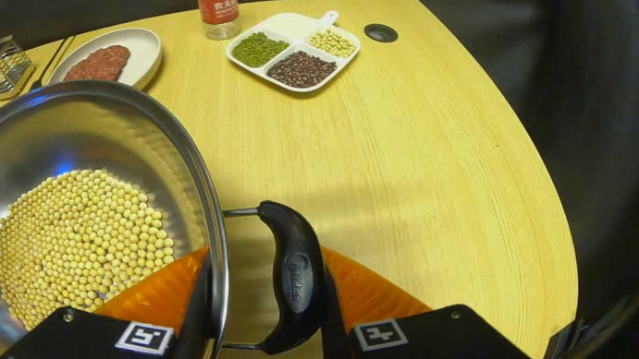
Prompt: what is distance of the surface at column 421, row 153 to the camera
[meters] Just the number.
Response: 0.305

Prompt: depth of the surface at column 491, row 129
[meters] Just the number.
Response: 0.325

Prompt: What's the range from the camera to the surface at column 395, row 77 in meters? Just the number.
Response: 0.363

